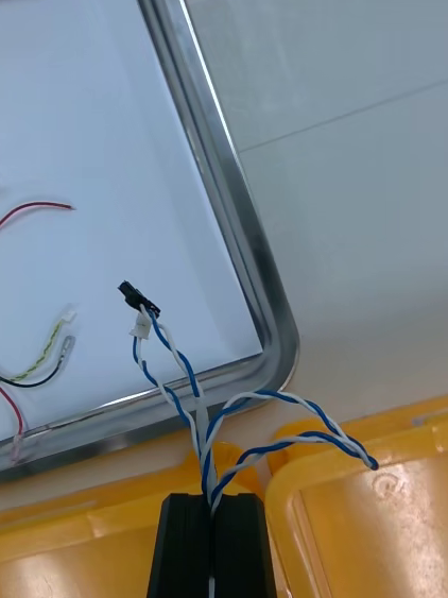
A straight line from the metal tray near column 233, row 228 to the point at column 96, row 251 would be 9.1 cm long.
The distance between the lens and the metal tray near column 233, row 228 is 25.9 cm.
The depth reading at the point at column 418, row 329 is 27.4 cm.
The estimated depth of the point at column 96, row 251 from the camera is 27.2 cm.
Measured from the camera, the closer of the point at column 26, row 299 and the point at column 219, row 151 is the point at column 219, row 151.
